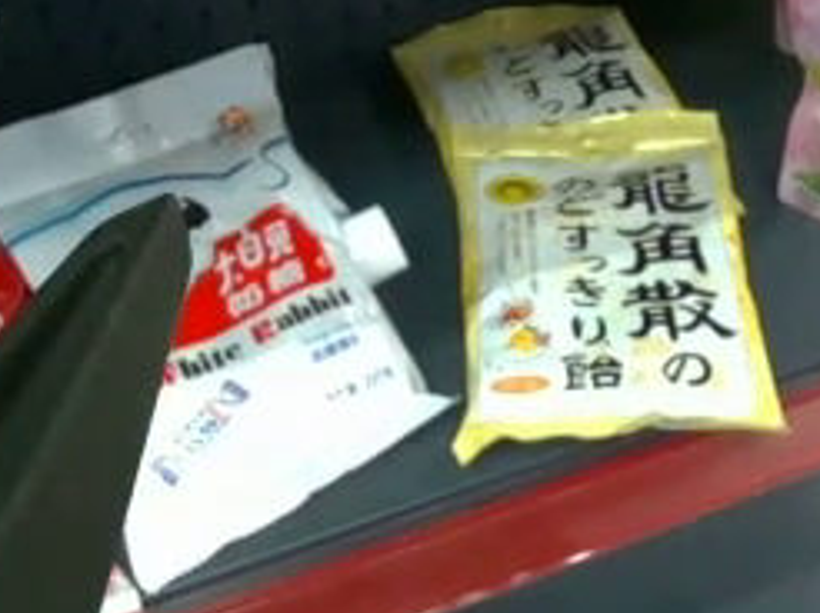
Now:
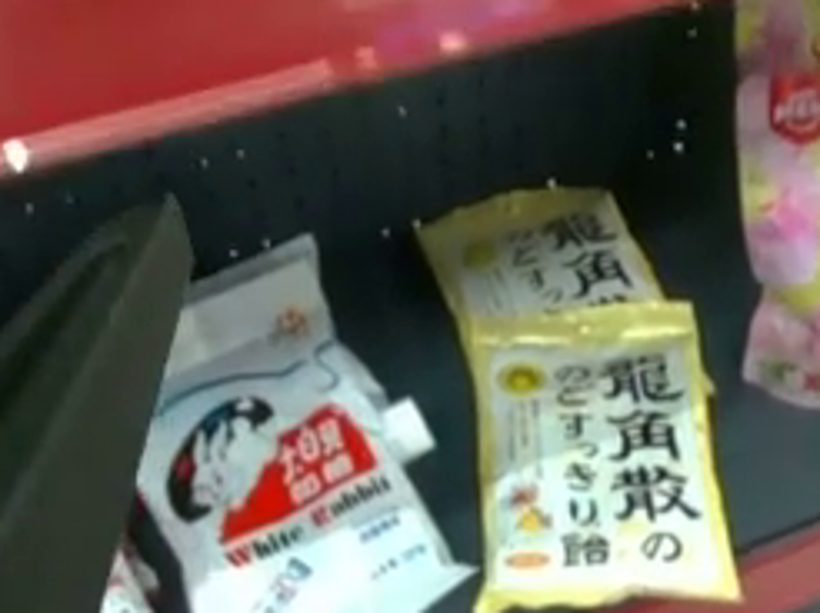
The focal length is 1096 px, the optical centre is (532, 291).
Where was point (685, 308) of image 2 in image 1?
[708, 118]
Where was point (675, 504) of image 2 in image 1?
[702, 321]
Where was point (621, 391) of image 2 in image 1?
[634, 202]
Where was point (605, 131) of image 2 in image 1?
out of view
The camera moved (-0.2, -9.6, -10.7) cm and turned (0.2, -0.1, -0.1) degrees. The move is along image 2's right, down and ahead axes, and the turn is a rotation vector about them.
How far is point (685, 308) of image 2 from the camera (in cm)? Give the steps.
In image 1: (708, 118)
Lens distortion: small
With the camera's turn undone = (708, 118) rotated by (-0.2, 0.1, 0.1) degrees = (710, 122)
Disparity in y = 122 - 308 = -186 px
Pixels from centre = 122 - 291 = -169 px
Depth = (focal length × move down - pixels from centre × move ahead) / disparity = (1096 × (-9.6) - (-169) × (-10.7)) / (-186) = (-10521.6 - 1808.3) / (-186) = -12329.9 / (-186) = 66.3 cm
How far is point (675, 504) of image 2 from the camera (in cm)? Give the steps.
In image 1: (702, 321)
Lens distortion: small
With the camera's turn undone = (702, 321) rotated by (-0.2, 0.1, 0.1) degrees = (704, 325)
Disparity in y = 325 - 504 = -179 px
Pixels from centre = 325 - 291 = 34 px
Depth = (focal length × move down - pixels from centre × move ahead) / disparity = (1096 × (-9.6) - 34 × (-10.7)) / (-179) = (-10521.6 - (-363.8)) / (-179) = -10157.8 / (-179) = 56.7 cm
